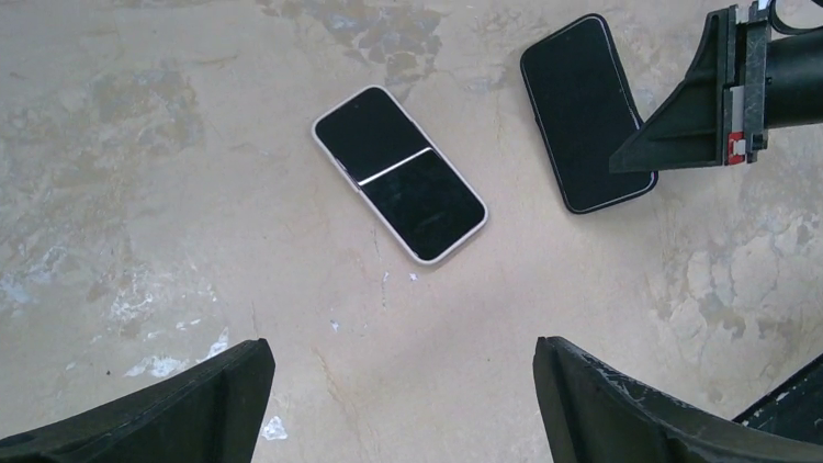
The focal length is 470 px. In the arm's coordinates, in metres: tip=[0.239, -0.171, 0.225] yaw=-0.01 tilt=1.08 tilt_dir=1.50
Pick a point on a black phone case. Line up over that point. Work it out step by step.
Black phone case: pixel (618, 63)
Spot straight below the gripper: (380, 369)
Gap right in the image: about 0.177 m
Gap up in the image: about 0.236 m
Image right, in the arm's axes = (cos(yaw), sin(yaw)) = (cos(-0.01), sin(-0.01)) = (1.000, -0.010)
Image up, in the arm's axes = (-sin(yaw), cos(yaw)) = (0.010, 1.000)
Move = gap right * image right + gap up * image up = 0.177 * (1.000, -0.010) + 0.236 * (0.010, 1.000) = (0.179, 0.234) m
New position = tip + move = (0.239, -0.171) + (0.179, 0.234) = (0.418, 0.063) m
Length of the move = sqrt(0.179^2 + 0.234^2) = 0.295 m
Lined up to begin with (within 0.02 m)? 0.295 >= 0.02, so no
